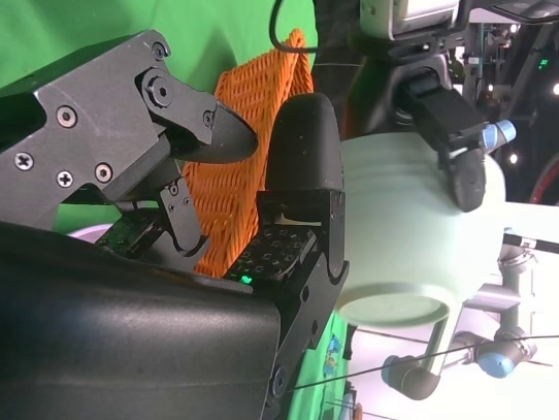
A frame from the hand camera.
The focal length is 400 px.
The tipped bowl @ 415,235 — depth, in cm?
28.1 cm.
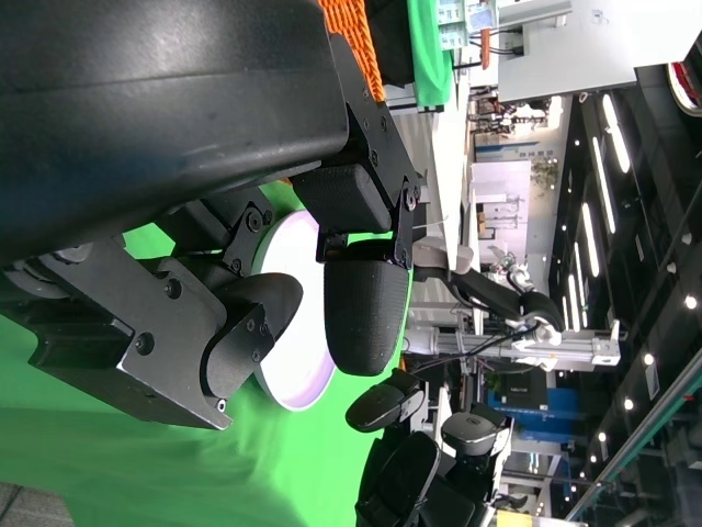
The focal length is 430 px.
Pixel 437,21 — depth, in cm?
87.0 cm.
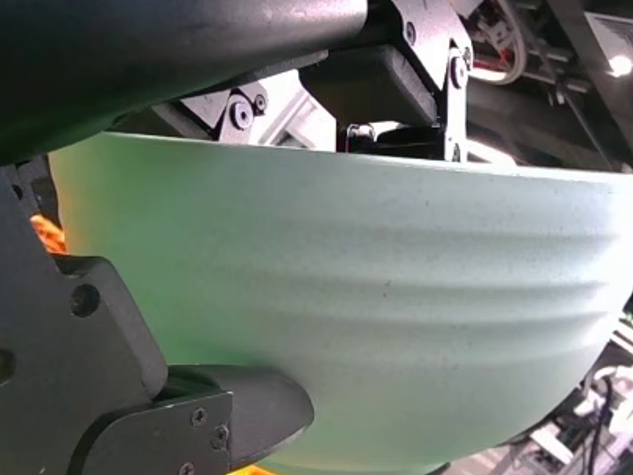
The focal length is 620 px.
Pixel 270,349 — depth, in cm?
14.9 cm.
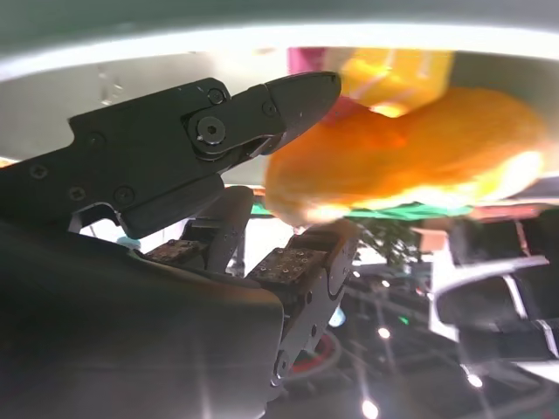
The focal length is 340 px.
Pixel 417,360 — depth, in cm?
410.6 cm.
